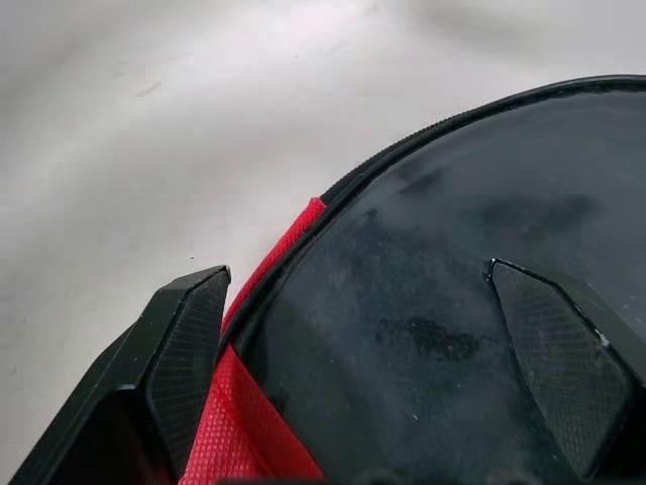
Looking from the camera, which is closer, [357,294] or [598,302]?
[598,302]

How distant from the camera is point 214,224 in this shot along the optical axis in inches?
5.49

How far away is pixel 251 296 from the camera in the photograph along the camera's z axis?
106mm

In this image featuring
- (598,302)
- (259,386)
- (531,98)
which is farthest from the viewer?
(531,98)

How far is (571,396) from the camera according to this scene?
2.79 inches

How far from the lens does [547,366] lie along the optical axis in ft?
0.257

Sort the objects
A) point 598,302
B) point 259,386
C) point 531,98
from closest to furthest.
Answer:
point 598,302
point 259,386
point 531,98

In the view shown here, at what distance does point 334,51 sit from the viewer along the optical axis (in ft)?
0.606

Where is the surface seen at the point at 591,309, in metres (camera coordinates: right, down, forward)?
(0.048, 0.012, 0.070)

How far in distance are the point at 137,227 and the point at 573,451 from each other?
5.49 inches

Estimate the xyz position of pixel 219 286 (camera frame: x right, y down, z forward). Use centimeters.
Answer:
(-2.2, 1.0, 8.8)

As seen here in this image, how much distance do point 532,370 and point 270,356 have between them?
2.37 inches

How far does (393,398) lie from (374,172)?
66 mm

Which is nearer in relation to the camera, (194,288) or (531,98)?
(194,288)

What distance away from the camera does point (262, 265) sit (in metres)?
0.112

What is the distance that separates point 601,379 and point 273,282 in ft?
0.243

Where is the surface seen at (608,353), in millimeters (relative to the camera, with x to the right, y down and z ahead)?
(46, 17, 62)

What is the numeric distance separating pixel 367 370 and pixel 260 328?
0.029 m

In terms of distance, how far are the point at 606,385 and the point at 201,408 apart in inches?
2.82

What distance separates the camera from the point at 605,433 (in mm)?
63

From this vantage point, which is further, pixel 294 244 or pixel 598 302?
pixel 294 244

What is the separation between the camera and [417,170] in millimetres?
124

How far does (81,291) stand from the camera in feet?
0.434
